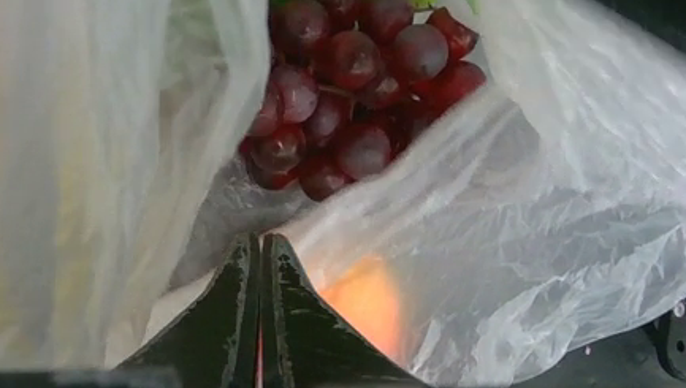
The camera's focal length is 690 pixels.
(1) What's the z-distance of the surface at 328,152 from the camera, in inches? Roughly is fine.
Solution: Around 10 in.
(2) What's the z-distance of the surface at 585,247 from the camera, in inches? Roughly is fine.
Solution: Around 10 in.
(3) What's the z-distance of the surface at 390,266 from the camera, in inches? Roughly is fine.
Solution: Around 9 in.
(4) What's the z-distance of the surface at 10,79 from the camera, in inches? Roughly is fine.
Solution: Around 9 in.
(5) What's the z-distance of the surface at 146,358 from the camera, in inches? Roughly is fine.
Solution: Around 3 in.
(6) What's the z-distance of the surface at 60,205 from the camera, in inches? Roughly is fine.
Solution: Around 9 in.
